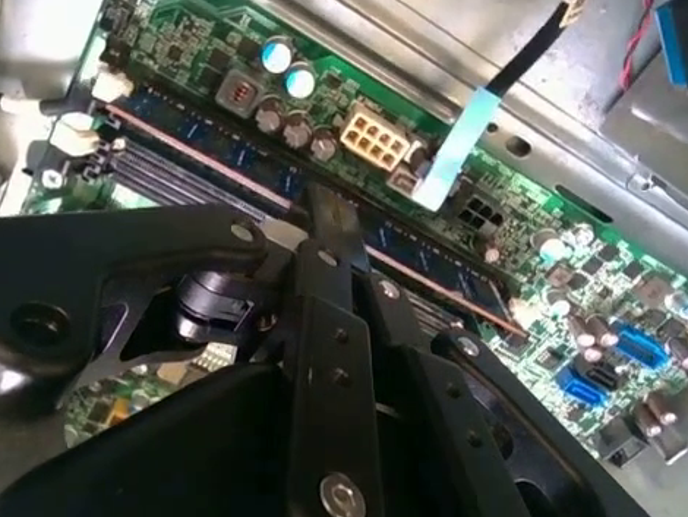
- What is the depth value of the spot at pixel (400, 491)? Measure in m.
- 0.078 meters
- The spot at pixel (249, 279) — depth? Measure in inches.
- 4.3 inches
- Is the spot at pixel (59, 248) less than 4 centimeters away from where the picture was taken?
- No
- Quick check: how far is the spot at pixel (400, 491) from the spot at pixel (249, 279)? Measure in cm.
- 4.8 centimeters
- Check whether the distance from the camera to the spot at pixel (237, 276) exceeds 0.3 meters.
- No
